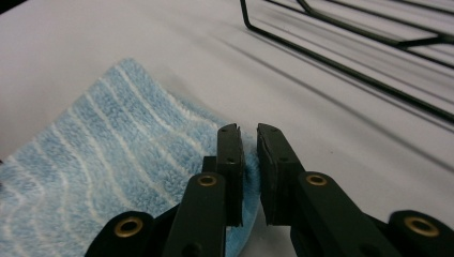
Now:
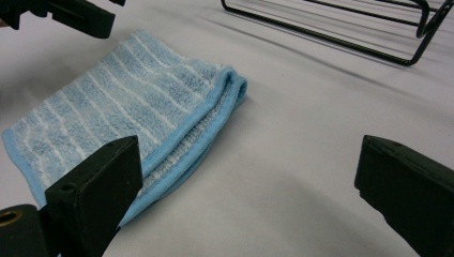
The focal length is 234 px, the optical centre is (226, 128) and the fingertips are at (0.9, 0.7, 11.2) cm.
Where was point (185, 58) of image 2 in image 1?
[191, 116]
